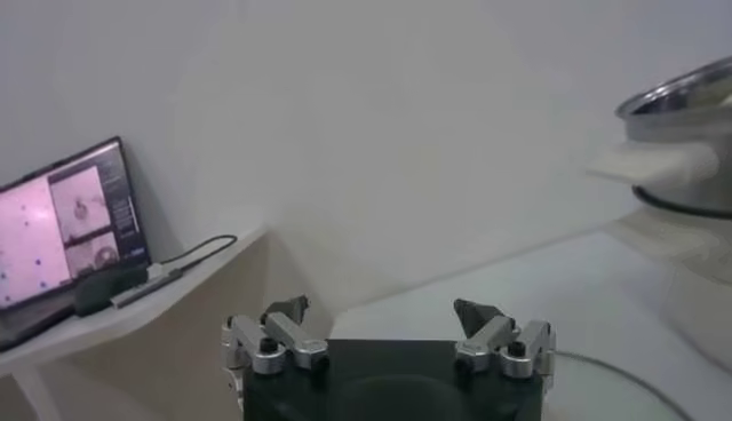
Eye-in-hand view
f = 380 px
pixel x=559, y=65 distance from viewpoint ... 57.7 cm.
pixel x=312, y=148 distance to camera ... 67.2 cm.
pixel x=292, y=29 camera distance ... 63.7 cm.
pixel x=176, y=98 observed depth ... 69.9 cm.
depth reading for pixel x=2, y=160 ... 79.5 cm.
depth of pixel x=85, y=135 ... 74.8 cm.
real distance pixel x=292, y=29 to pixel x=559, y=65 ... 43.7 cm.
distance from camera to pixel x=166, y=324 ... 80.5 cm.
